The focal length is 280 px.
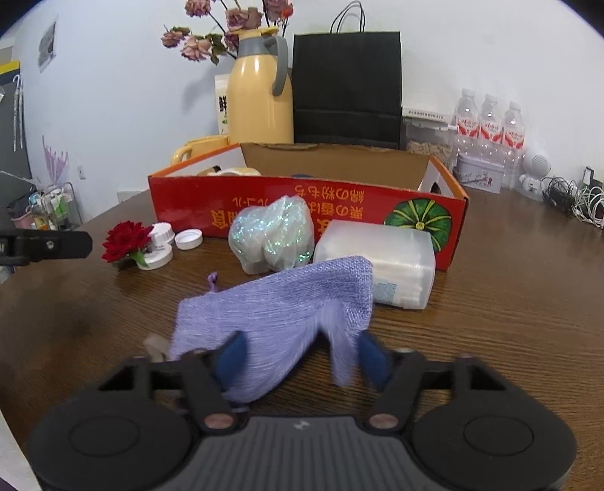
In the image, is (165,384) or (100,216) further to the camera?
(100,216)

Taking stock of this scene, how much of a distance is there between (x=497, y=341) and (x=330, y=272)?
13.4 cm

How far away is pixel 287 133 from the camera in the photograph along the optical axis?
53.0 cm

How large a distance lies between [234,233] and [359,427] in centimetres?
18.2

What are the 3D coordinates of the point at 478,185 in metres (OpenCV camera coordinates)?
(0.375, -0.186, 0.494)

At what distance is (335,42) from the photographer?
46.8 centimetres

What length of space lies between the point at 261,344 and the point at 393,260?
3.98 inches

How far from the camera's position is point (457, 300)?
20.2 cm

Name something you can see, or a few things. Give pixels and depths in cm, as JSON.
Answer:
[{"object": "purple drawstring pouch", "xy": [279, 302], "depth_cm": 16.3}, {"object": "red cardboard box", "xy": [339, 211], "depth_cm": 23.2}]

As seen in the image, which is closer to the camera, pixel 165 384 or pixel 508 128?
pixel 165 384

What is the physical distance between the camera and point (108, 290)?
21.7cm

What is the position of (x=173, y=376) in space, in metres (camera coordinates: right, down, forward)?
(-0.042, 0.034, 0.080)

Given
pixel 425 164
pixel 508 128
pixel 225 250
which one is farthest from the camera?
pixel 508 128

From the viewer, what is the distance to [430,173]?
13.90 inches

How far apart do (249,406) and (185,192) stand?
8.97 inches

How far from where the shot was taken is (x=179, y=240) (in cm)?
27.2

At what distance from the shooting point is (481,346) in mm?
159

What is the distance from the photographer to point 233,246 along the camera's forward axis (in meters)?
0.216
